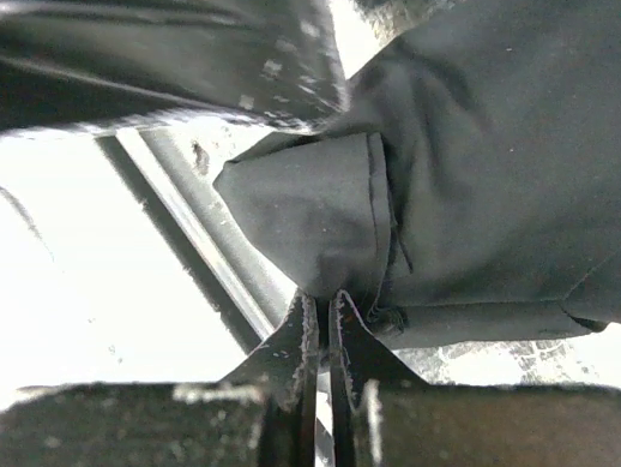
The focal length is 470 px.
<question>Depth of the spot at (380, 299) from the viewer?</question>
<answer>14.2 centimetres.</answer>
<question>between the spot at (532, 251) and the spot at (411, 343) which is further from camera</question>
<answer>The spot at (411, 343).</answer>
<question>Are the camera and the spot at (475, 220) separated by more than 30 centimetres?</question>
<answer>No.</answer>
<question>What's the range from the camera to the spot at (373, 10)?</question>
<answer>12.5 centimetres.</answer>
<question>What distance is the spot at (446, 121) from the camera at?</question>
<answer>12.0 centimetres.</answer>
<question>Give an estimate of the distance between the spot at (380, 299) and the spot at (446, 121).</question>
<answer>5.5 centimetres.</answer>
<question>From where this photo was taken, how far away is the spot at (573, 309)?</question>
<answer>11.9 centimetres.</answer>
